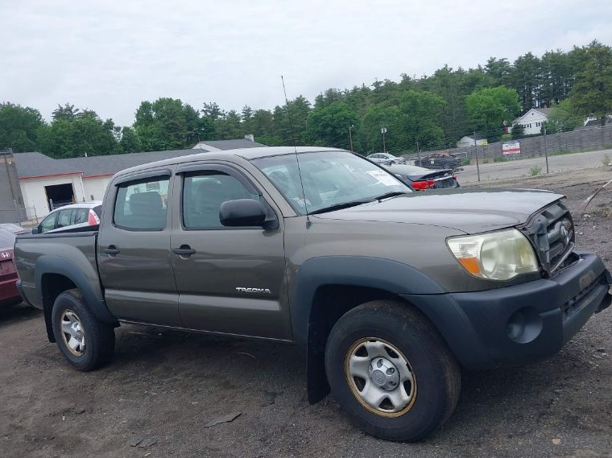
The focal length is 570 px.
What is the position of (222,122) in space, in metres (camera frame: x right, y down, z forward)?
(-5.17, -6.60, 35.82)

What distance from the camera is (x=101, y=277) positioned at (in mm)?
5254

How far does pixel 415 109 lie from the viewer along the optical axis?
31.2 metres

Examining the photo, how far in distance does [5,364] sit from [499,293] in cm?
566

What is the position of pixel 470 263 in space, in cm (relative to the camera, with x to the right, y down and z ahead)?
(91, 19, 316)

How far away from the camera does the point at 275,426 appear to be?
3.97 metres

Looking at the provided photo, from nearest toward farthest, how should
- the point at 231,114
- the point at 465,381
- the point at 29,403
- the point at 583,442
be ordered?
1. the point at 583,442
2. the point at 465,381
3. the point at 29,403
4. the point at 231,114

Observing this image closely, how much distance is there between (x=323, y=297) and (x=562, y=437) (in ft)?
5.30

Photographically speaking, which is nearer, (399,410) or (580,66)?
(399,410)

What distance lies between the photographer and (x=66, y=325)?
5.84m

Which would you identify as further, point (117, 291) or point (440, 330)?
point (117, 291)

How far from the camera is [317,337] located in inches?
150

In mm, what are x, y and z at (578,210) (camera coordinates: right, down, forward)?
(5163, -351, 10833)

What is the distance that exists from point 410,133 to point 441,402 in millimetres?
25766

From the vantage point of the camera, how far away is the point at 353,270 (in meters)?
3.46

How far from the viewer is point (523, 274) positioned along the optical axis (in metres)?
3.22

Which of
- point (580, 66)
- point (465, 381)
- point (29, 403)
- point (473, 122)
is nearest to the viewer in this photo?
point (465, 381)

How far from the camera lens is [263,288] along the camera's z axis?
13.1 ft

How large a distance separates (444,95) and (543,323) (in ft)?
170

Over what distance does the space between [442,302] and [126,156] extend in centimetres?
5744

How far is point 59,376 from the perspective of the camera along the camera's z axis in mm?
5764

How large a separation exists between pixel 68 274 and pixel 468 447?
13.0ft

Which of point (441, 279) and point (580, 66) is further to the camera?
point (580, 66)
